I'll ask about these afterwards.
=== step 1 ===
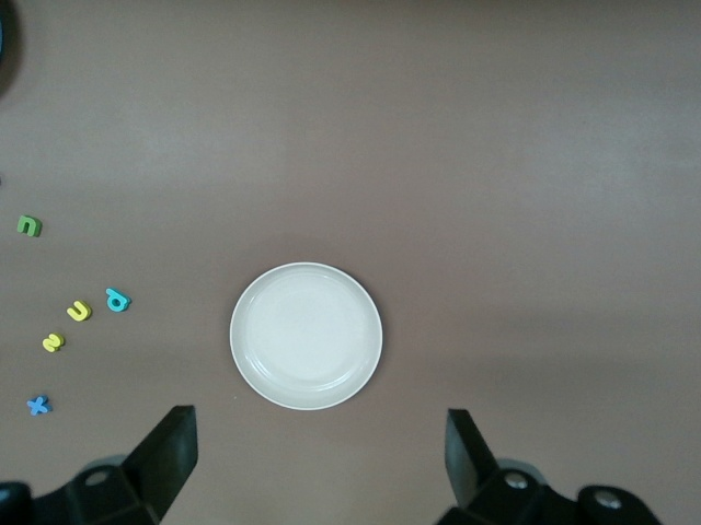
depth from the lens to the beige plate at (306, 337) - 56.8 centimetres
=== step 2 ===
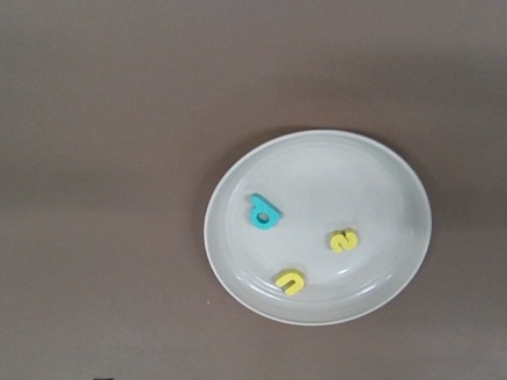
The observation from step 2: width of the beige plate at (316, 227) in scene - 19.8 centimetres
